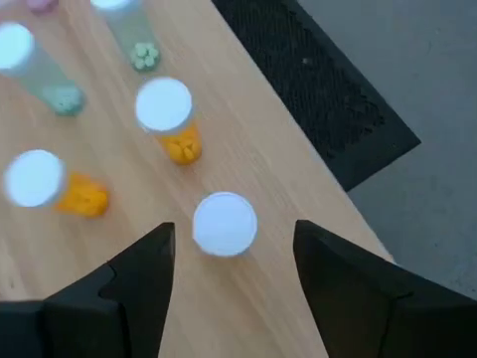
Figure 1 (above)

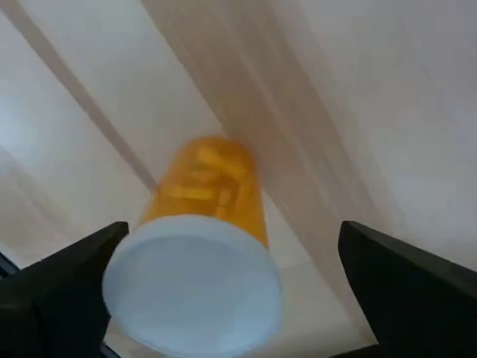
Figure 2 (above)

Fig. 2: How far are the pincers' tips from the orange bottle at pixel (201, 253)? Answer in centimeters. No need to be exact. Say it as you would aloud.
three centimetres
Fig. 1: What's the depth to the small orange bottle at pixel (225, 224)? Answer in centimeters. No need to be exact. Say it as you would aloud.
thirteen centimetres
